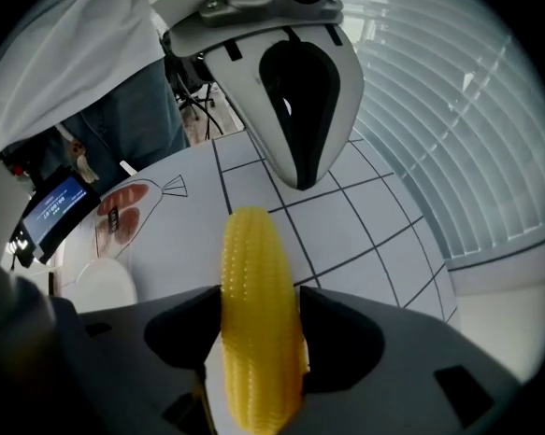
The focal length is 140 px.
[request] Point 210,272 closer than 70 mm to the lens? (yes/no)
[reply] No.
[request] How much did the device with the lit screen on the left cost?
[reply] Can't tell from the photo
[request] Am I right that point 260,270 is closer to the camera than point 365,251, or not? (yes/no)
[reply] Yes.
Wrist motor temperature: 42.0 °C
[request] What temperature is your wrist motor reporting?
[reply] My wrist motor is reporting 42.0 °C.
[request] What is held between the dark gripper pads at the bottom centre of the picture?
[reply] A yellow corn cob
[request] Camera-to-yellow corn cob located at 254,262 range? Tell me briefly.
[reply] Maybe 81 mm.
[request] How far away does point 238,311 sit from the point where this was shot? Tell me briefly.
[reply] Roughly 67 mm.
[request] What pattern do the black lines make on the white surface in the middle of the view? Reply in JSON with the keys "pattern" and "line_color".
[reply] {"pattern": "grid", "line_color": "black"}
